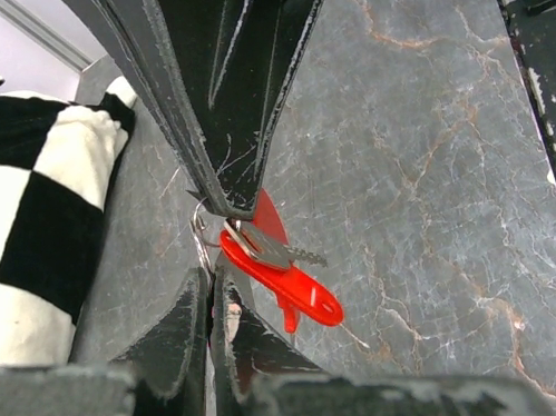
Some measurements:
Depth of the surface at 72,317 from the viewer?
Roughly 55.7 centimetres
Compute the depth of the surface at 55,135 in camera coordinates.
Roughly 59.6 centimetres
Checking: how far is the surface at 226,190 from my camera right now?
Roughly 14.8 centimetres
